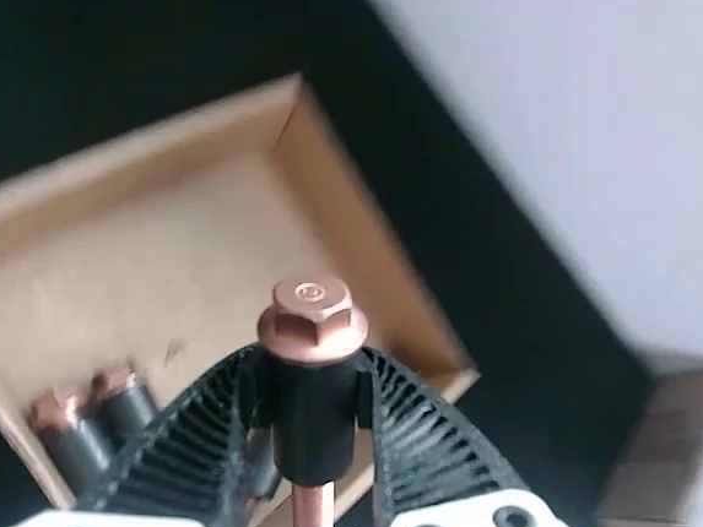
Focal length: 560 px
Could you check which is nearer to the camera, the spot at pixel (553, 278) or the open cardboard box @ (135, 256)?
the open cardboard box @ (135, 256)
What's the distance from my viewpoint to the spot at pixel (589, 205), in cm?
33.1 centimeters
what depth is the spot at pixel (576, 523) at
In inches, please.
12.0 inches
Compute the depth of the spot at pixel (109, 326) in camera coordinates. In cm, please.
22.1 centimeters
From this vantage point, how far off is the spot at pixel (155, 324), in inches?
9.0 inches
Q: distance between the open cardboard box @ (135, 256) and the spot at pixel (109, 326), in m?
0.031 meters
